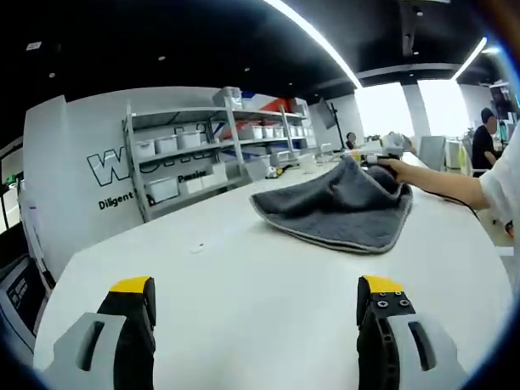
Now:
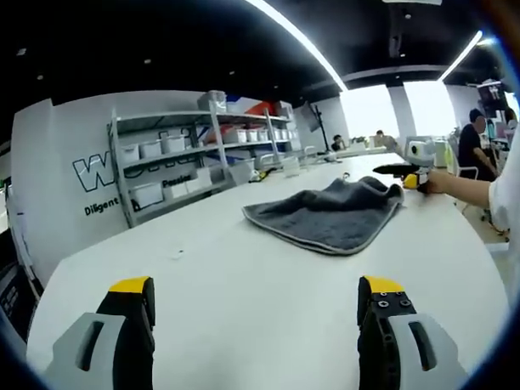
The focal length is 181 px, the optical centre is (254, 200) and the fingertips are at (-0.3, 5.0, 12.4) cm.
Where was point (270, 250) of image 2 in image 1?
[284, 248]
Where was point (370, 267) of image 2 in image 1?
[389, 266]
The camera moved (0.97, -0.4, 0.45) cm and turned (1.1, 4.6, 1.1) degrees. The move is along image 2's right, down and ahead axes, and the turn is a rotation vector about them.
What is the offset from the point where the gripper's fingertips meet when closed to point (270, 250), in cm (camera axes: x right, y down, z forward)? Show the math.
In image 1: (284, 248)
Lens distortion: small
Without the rotation = (284, 248) rotated by (-1.1, -4.6, -1.1) degrees = (270, 251)
Disparity in y = 251 - 250 = 1 px, too small to triangulate
Depth by eye: about 31.5 cm
Right of the camera: about 2.8 cm
Down from the camera: about 8.9 cm
From the fingertips = (right, down, depth) - fingertips = (2.8, 8.9, 31.5) - (-0.3, 5.0, 12.4) = (3.1, 3.9, 19.1) cm
Would the fingertips close on that exact spot? no
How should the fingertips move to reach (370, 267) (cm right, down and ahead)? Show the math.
In image 1: (389, 266)
Lens distortion: too large to triangulate
Depth by eye: about 19.0 cm
Right of the camera: about 15.1 cm
Down from the camera: about 8.8 cm
From the fingertips = (right, down, depth) - fingertips = (15.1, 8.8, 19.0) - (-0.3, 5.0, 12.4) = (15.4, 3.8, 6.6) cm
Would the fingertips close on that exact spot? no
